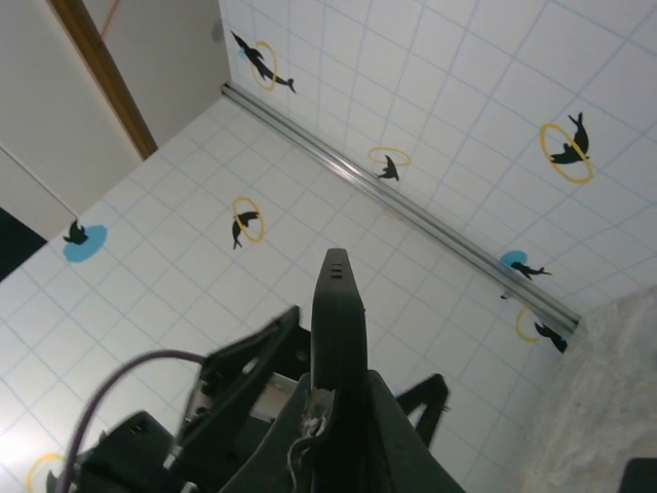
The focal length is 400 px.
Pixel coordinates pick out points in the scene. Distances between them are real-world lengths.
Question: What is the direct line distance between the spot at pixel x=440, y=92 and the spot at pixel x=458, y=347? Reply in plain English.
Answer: Measured point to point, the spot at pixel x=440, y=92 and the spot at pixel x=458, y=347 are 48.1 cm apart.

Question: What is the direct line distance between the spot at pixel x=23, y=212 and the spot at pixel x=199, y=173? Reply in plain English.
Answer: Measured point to point, the spot at pixel x=23, y=212 and the spot at pixel x=199, y=173 are 156.5 cm apart.

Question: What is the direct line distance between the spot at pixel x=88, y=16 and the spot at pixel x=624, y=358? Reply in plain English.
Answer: Measured point to point, the spot at pixel x=88, y=16 and the spot at pixel x=624, y=358 are 202.7 cm apart.

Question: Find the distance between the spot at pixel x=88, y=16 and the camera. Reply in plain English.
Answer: The camera sees the spot at pixel x=88, y=16 at a depth of 158.2 cm.

